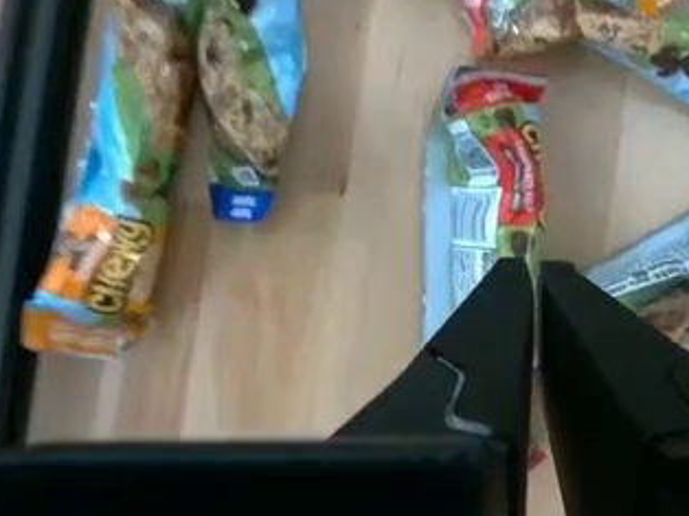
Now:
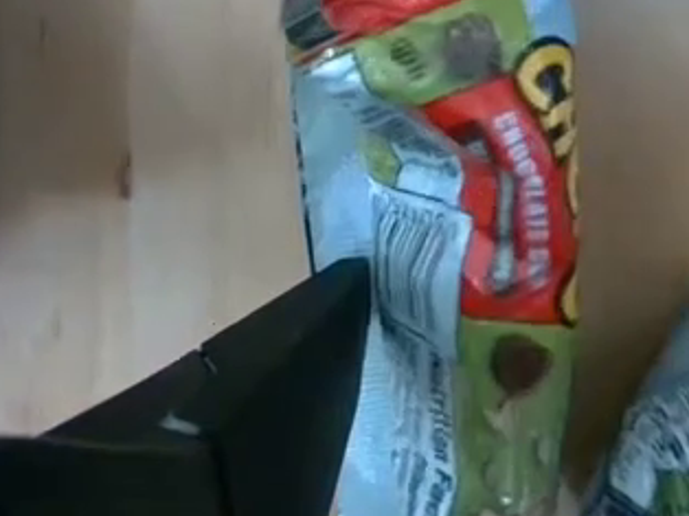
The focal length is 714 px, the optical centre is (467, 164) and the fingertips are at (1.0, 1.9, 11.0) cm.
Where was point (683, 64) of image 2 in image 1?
[588, 146]
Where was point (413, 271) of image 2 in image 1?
[475, 218]
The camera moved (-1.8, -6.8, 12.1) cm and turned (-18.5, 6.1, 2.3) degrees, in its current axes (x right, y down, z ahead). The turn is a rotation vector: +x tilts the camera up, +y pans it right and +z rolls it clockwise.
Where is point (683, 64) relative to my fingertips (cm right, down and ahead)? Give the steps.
In image 1: (588, 146)
Lens distortion: small
With the camera's turn undone = (588, 146) rotated by (18.5, -6.1, -2.3) degrees = (510, -97)
Shift in x = 510 − 683 = -173 px
Pixels from centre = 510 − 467 = 43 px
Depth = (focal length × move right − pixels from centre × move ahead) / shift = (714 × (-1.8) − 43 × 12.1) / (-173) = (-1285.2 − 520.3) / (-173) = -1805.5 / (-173) = 10.4 cm
Right of the camera = (x − centre x) × depth / focal length = (683 − 467) × 10.4 / 714 = 3.1 cm
Down from the camera = (y − centre y) × depth / focal length = (64 − 164) × 10.4 / 714 = -1.5 cm
From the fingertips = (right, down, depth) − fingertips = (3.1, -1.5, 10.4) − (1.0, 1.9, 11.0) = (2.1, -3.4, -0.6) cm
Would closing now pinch that exact spot? no
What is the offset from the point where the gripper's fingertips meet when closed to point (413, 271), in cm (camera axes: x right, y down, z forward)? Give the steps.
In image 1: (475, 218)
Lens distortion: small
With the camera's turn undone = (475, 218) rotated by (18.5, -6.1, -2.3) degrees = (395, -16)
Shift in y = -16 − 271 = -287 px
Pixels from centre = -16 − 164 = -180 px
Depth = (focal length × move down − pixels from centre × move ahead) / shift = (714 × (-6.8) − (-180) × 12.1) / (-287) = (-4855.2 − (-2178)) / (-287) = -2677.2 / (-287) = 9.3 cm
Right of the camera = (x − centre x) × depth / focal length = (413 − 467) × 9.3 / 714 = -0.7 cm
Down from the camera = (y − centre y) × depth / focal length = (271 − 164) × 9.3 / 714 = 1.4 cm
From the fingertips = (right, down, depth) − fingertips = (-0.7, 1.4, 9.3) − (1.0, 1.9, 11.0) = (-1.7, -0.5, -1.7) cm
Would closing now pinch that exact spot? maybe
